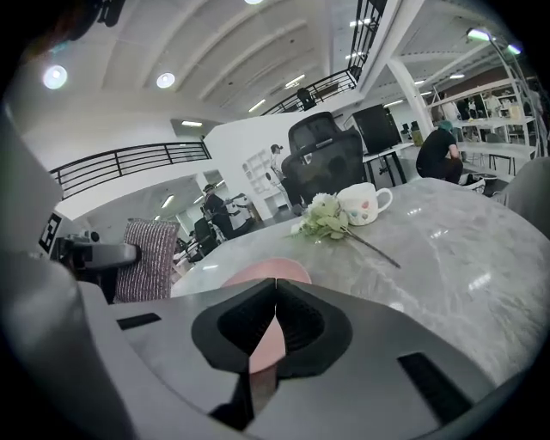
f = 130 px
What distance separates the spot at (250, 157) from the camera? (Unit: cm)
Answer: That's 370.9 centimeters.
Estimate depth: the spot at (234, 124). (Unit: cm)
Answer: 353.8 centimeters or so.
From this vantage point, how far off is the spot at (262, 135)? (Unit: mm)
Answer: Estimated at 3386 millimeters.
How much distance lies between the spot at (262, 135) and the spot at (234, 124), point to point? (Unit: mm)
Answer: It's about 1129 millimeters.
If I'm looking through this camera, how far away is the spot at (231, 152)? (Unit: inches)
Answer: About 151.4 inches from the camera.
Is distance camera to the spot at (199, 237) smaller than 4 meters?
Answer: Yes
